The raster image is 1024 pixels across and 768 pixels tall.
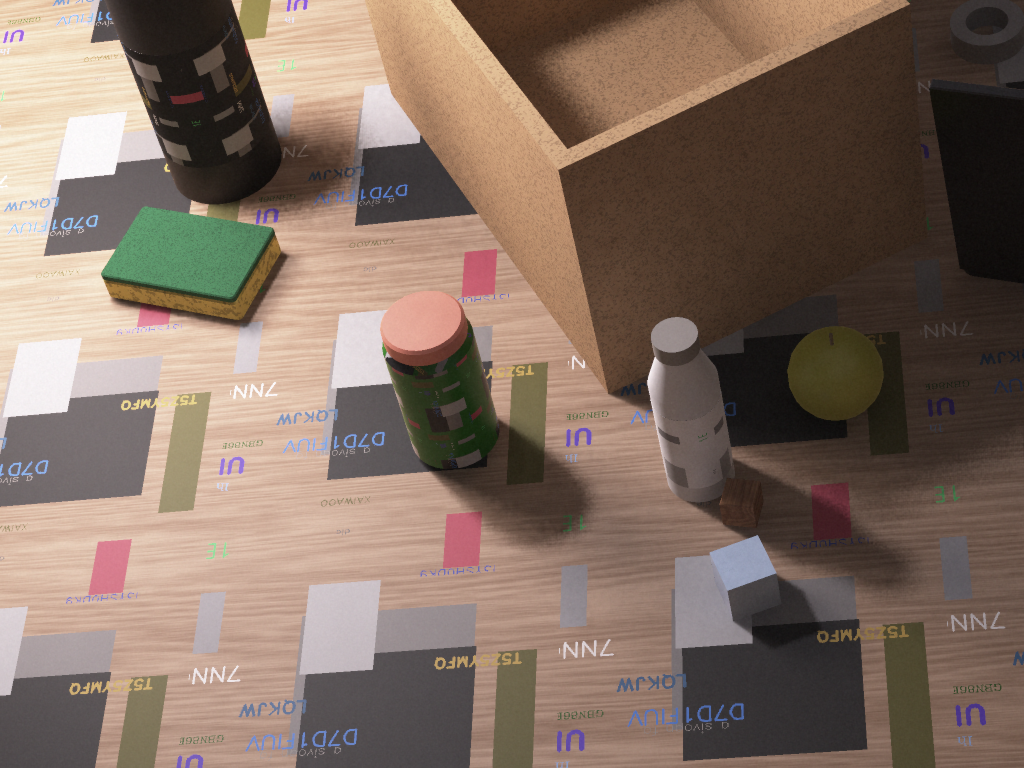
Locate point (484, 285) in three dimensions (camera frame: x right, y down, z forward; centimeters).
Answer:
(-2.0, -7.2, 186.5)

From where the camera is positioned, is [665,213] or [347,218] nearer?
[665,213]

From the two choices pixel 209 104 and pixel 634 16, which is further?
pixel 634 16

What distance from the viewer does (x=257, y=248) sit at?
189.4 centimetres

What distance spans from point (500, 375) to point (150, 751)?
1.211 ft

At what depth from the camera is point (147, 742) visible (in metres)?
1.647

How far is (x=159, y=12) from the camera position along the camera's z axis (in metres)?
1.827

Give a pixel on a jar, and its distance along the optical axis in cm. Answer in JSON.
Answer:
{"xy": [439, 379], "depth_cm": 167.8}

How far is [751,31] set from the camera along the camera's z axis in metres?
1.930

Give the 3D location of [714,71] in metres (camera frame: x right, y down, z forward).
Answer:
(0.157, -0.242, 1.969)

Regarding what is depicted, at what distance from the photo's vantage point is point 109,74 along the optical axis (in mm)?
2099

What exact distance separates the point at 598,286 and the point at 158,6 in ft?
1.291

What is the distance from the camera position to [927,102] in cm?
190.9

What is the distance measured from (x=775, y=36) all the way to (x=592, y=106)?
0.162 m

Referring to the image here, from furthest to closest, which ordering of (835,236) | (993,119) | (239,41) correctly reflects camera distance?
(239,41) → (835,236) → (993,119)

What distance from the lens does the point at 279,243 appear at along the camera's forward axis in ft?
6.338

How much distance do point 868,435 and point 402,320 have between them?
12.72 inches

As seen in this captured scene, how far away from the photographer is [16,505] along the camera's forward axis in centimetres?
180.3

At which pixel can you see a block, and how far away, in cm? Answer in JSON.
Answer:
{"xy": [745, 578], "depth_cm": 160.9}
